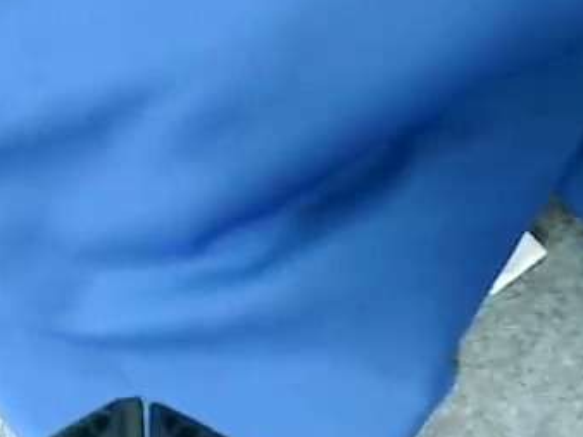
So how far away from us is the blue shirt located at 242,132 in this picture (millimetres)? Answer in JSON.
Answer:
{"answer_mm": 155}
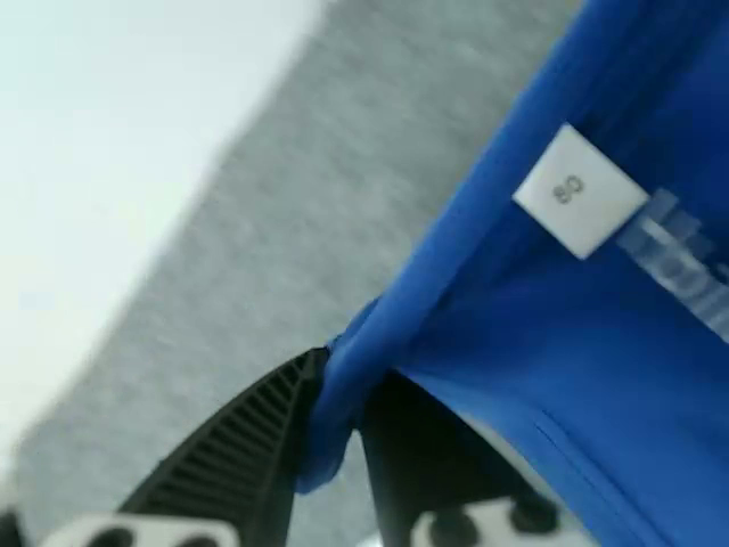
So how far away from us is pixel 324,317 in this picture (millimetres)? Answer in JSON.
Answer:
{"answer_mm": 269}
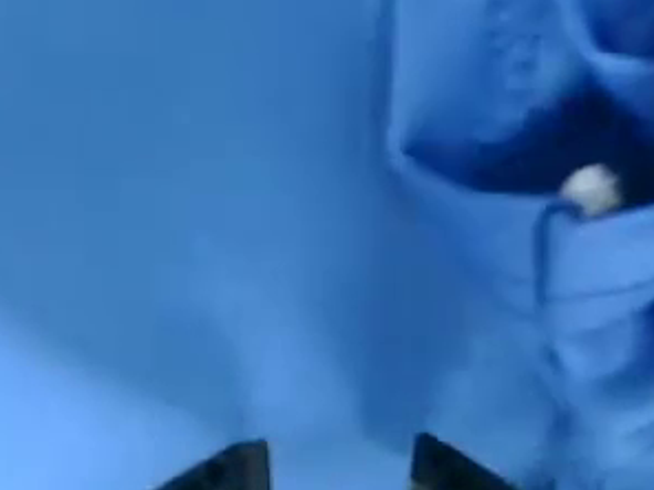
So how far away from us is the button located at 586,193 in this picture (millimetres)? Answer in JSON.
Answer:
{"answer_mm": 116}
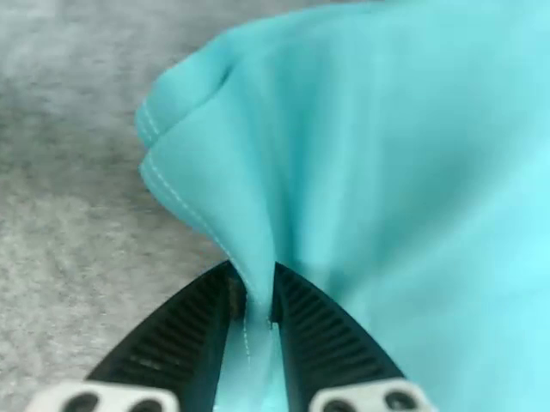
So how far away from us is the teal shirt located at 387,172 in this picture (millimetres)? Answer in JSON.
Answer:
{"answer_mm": 123}
